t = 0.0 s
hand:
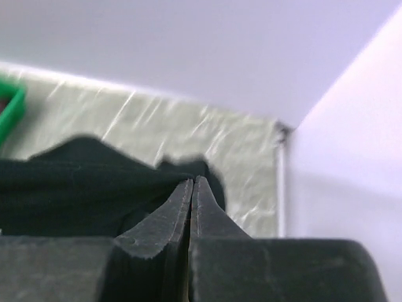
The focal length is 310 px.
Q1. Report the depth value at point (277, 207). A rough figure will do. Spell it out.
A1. Six hundred sixteen millimetres

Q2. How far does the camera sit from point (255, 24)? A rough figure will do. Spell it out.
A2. Four hundred seventy-nine millimetres

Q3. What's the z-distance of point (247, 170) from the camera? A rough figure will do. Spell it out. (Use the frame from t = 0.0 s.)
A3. Six hundred forty-one millimetres

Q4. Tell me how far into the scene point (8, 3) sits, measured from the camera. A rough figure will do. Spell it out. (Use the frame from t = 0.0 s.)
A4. Five hundred fourteen millimetres

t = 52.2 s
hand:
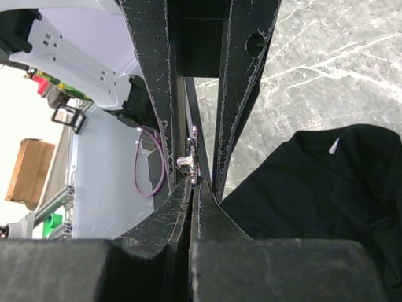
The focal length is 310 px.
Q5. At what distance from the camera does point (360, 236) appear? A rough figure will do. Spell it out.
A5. Three hundred fifteen millimetres

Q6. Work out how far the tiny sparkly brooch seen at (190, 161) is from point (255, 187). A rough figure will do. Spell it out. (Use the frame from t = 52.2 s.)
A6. Three hundred twenty-four millimetres

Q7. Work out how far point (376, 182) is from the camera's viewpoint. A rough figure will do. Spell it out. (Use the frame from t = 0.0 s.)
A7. Four hundred two millimetres

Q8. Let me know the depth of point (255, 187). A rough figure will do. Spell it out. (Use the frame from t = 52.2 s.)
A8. Four hundred forty-nine millimetres

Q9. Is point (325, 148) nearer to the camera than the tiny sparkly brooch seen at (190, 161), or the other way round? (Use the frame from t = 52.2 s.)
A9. The tiny sparkly brooch seen at (190, 161)

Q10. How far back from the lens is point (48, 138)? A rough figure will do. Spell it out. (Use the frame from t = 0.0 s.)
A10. Six hundred six millimetres

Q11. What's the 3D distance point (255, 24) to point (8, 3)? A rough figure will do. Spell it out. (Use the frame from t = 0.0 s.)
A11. Four hundred fourteen millimetres

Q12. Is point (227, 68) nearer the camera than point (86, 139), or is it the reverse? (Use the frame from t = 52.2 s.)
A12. Point (227, 68)

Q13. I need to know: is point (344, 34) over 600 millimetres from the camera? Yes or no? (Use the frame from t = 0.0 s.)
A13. No

